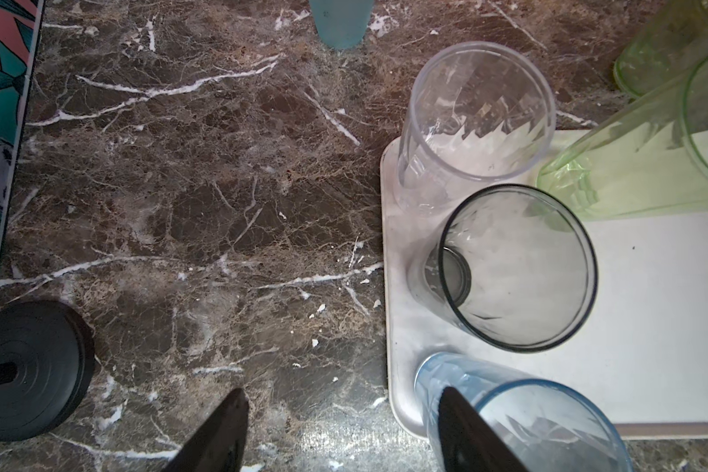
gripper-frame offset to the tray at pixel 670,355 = Right: 12 inches, down: 5 inches and forward: 5 inches.
